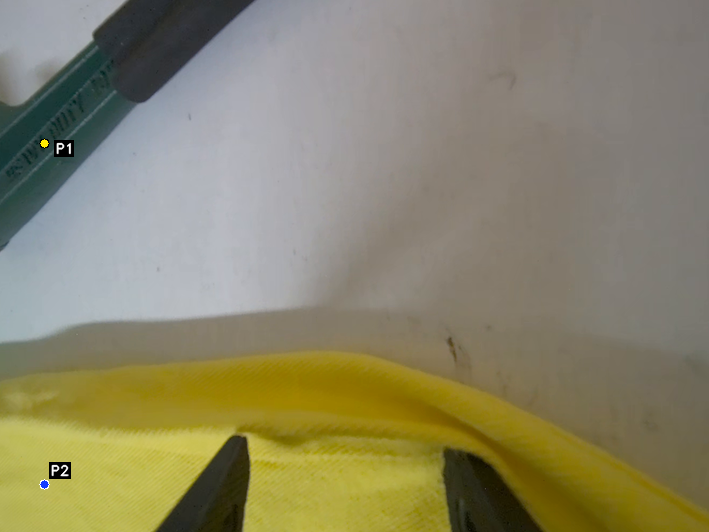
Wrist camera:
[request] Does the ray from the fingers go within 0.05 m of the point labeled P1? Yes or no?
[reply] No.
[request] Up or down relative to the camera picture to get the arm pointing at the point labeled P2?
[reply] Down.
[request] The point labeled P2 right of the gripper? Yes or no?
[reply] No.
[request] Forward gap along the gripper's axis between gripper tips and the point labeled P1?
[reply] 0.073 m.
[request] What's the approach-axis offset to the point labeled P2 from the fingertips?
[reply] 0.031 m.
